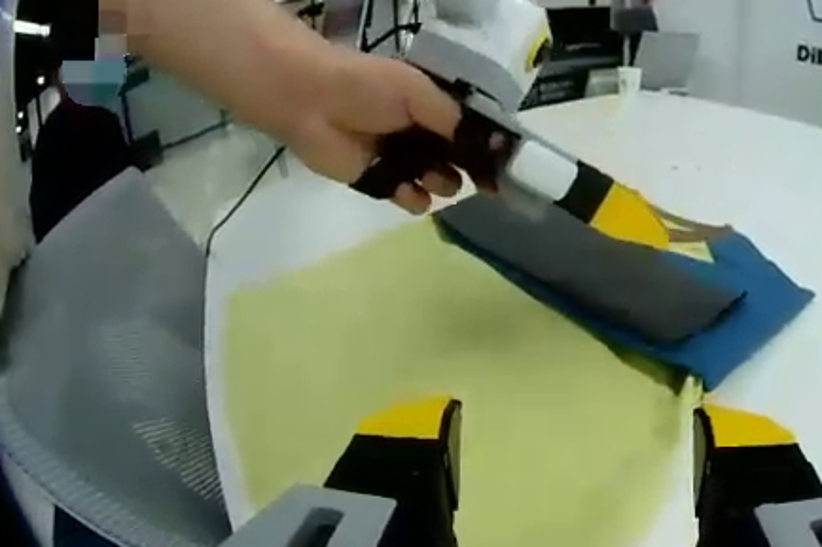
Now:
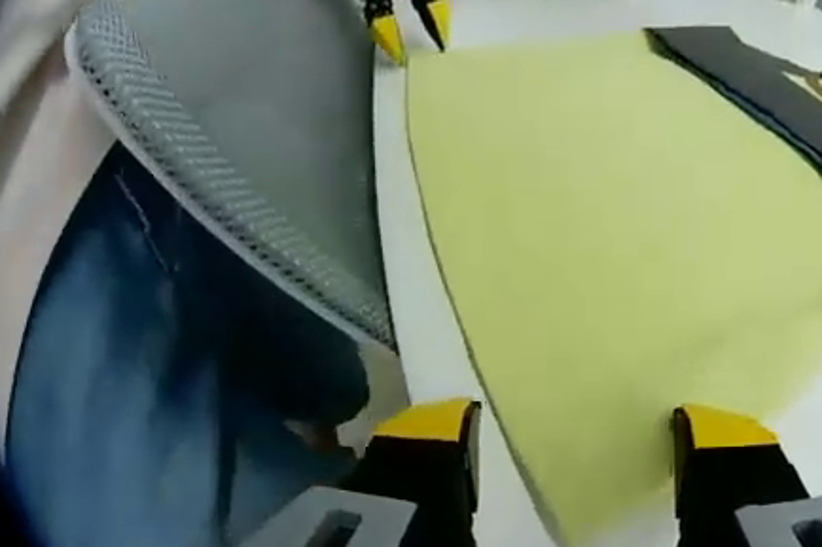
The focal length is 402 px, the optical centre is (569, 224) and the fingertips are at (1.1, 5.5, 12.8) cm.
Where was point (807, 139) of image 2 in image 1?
[596, 306]
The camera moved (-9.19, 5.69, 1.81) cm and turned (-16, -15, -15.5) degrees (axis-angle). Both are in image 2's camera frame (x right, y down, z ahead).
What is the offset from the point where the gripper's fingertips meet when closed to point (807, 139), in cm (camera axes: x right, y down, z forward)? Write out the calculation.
Same point in image 1: (596, 306)
Lens distortion: too large to triangulate
Depth by eye ≈ 26.0 cm
Right of the camera ≈ 18.0 cm
Down from the camera ≈ -6.4 cm
From the fingertips = (right, down, depth) - fingertips = (18.0, -6.4, 26.0) - (1.1, 5.5, 12.8) = (16.9, -11.9, 13.2) cm
Between the fingers? no
